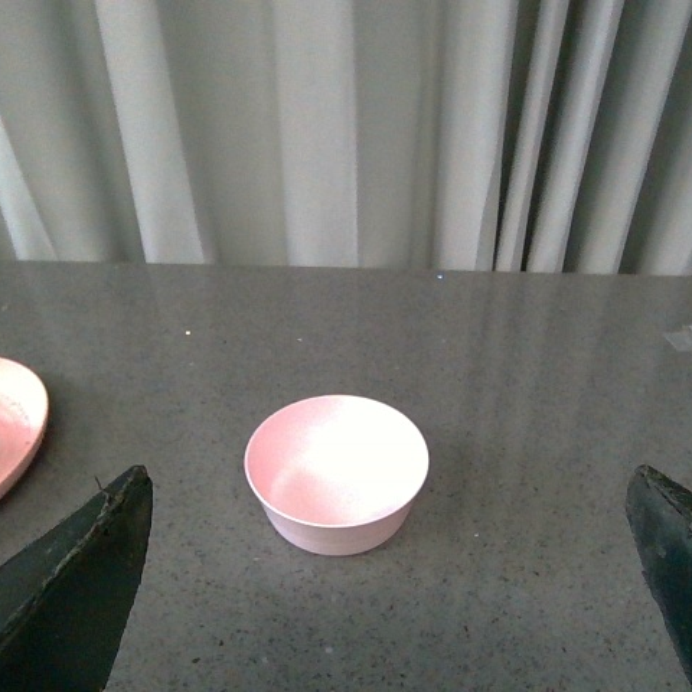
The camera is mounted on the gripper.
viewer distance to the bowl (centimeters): 39.6
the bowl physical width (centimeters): 11.2
